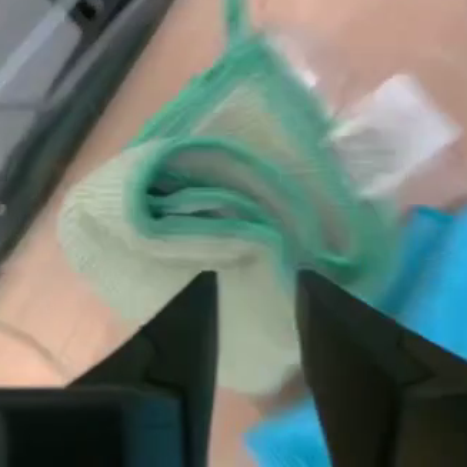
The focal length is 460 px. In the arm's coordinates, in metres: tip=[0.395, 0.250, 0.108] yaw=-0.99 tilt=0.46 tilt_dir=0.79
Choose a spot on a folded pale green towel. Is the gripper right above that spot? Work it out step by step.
Folded pale green towel: at (213, 224)
Where the gripper would land: (262, 279)
Error right in the picture ≈ -0.012 m
Error up in the picture ≈ 0.018 m
Picture right, in the arm's axes = (cos(yaw), sin(yaw)) = (cos(-0.99), sin(-0.99)) = (0.549, -0.836)
Picture up, in the arm's axes = (-sin(yaw), cos(yaw)) = (0.836, 0.549)
Move = error right × picture right + error up × picture up = -0.012 × (0.549, -0.836) + 0.018 × (0.836, 0.549) = (0.008, 0.020) m
Goal = tip + move = (0.395, 0.250) + (0.008, 0.020) = (0.403, 0.270) m
Distance to move = √(0.008² + 0.020²) = 0.022 m
Lined up (within 0.02 m)? 0.022 ≥ 0.02, so no
